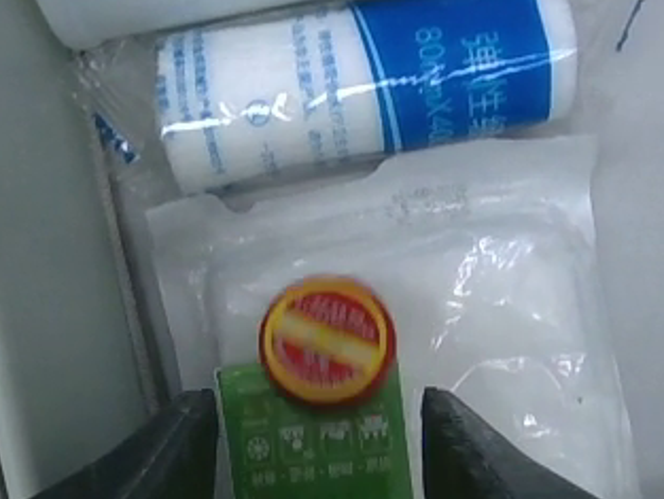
Is the spot at pixel [204, 105] in excess of 7.4 centimetres from the lens? Answer: Yes.
What's the length of the vector from the spot at pixel [204, 105] to the spot at pixel [105, 111] in cm? Answer: ~2.5 centimetres.
If you stretched a string from the spot at pixel [293, 49] straight to the spot at pixel [525, 410], how long would it be in cm? Answer: ~8.7 centimetres.
Where along the depth axis is the spot at pixel [105, 111], counting from the camera in cm? Answer: ~17.3 centimetres.
What's the distance from my viewpoint to the spot at pixel [293, 49] in cm? Answer: ~16.3 centimetres.
